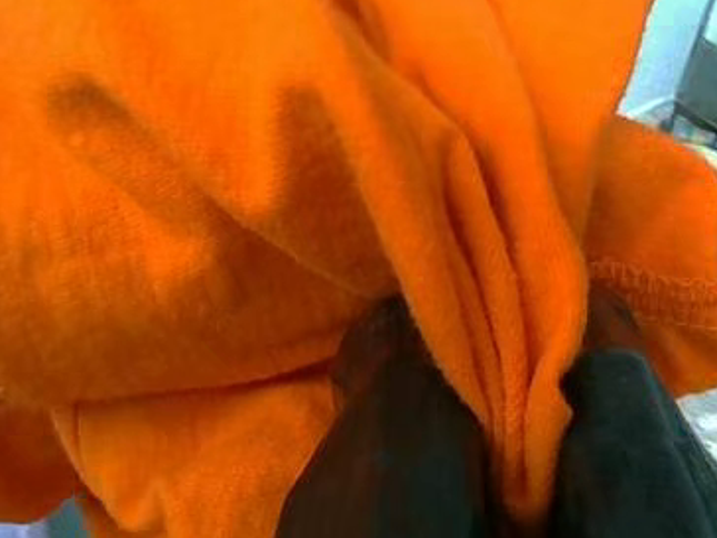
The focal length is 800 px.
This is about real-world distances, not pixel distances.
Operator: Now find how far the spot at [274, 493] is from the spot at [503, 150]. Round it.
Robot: About 5 centimeters.
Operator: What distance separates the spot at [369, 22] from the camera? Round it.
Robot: About 9 centimeters.
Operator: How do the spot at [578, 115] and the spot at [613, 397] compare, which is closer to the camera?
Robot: The spot at [613, 397].
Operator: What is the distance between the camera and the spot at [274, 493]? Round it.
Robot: About 10 centimeters.
